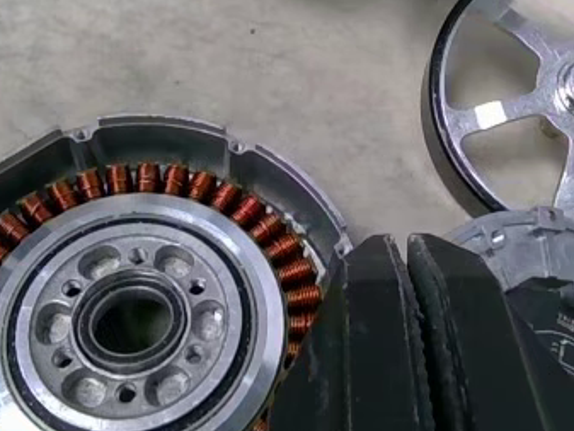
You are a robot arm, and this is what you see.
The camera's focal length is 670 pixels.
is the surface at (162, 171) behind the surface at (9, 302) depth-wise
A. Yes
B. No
A.
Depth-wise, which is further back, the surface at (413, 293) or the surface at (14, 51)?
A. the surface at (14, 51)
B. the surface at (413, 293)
A.
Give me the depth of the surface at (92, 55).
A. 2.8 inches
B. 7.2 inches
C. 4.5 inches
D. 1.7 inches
B.
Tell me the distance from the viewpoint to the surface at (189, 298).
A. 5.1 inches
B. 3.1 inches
A.
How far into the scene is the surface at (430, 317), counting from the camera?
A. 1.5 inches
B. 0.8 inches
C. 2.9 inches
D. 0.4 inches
C.
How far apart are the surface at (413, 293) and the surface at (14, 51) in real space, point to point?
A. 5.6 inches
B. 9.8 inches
A.
